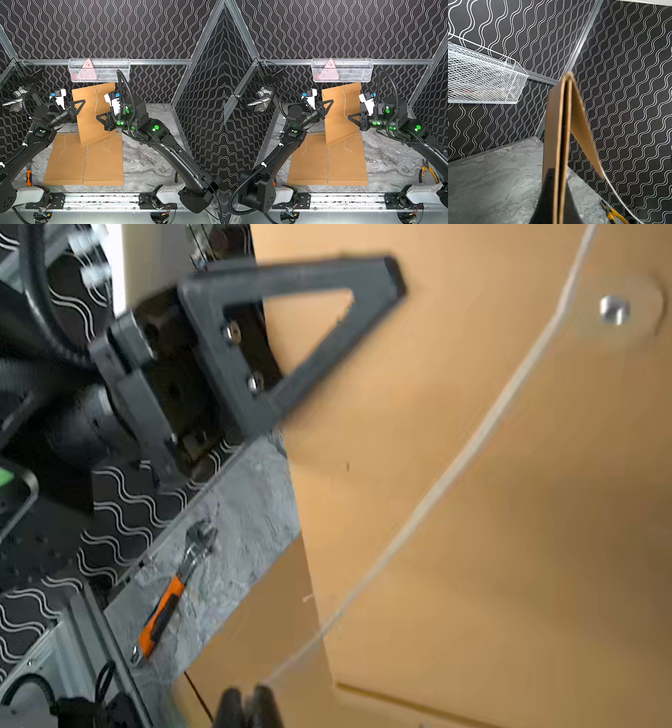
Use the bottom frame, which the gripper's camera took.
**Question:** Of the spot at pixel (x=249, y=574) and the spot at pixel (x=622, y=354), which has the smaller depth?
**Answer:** The spot at pixel (x=622, y=354)

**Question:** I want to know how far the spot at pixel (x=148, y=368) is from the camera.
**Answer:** About 173 mm

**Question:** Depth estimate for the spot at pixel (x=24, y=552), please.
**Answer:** About 253 mm

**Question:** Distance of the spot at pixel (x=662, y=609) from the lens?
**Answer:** About 215 mm

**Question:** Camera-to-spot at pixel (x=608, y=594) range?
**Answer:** About 219 mm

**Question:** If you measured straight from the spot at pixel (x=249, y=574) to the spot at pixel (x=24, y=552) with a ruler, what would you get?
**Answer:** About 396 mm

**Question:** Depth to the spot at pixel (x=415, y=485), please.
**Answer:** About 220 mm

